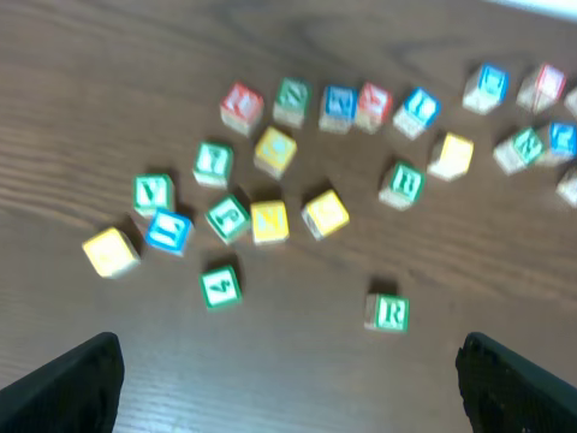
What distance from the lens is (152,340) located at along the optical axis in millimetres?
344

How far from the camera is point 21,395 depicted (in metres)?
0.065

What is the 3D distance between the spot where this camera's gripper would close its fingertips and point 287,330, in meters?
0.275

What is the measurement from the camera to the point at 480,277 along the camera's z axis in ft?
1.296

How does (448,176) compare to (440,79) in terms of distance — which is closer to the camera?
(448,176)

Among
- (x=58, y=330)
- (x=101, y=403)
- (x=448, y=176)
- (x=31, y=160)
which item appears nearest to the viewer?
(x=101, y=403)

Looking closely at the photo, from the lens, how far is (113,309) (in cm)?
34.4

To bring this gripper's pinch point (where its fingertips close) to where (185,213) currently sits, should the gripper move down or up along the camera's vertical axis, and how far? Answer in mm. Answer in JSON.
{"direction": "up", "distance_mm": 37}

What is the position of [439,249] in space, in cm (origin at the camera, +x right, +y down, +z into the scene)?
(15.2, 3.3, 39.5)

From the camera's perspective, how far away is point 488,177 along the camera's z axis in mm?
418

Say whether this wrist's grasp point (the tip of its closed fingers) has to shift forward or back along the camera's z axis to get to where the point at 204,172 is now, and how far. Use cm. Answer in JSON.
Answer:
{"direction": "forward", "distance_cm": 25.2}

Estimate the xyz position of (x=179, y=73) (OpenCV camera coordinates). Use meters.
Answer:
(-0.110, -0.144, 0.394)

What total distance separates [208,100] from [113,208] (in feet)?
0.460

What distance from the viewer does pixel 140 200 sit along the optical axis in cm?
33.6

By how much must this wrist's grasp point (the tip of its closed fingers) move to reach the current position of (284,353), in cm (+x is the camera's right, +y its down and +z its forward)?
(-0.3, 9.1, 26.1)

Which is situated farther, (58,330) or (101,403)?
(58,330)

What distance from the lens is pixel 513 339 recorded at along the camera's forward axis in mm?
388

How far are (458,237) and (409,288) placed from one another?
2.99 inches

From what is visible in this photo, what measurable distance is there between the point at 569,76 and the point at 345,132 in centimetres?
28.9

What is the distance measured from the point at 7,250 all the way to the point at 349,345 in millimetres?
319

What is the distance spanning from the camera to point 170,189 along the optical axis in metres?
0.344

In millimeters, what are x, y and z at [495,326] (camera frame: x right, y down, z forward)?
(207, 110, 387)

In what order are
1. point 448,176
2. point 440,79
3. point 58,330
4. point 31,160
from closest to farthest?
point 58,330 < point 31,160 < point 448,176 < point 440,79

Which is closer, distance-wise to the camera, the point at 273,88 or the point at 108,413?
the point at 108,413

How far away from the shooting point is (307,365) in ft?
1.172

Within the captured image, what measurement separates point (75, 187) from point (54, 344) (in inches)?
5.52

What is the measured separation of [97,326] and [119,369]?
280 mm
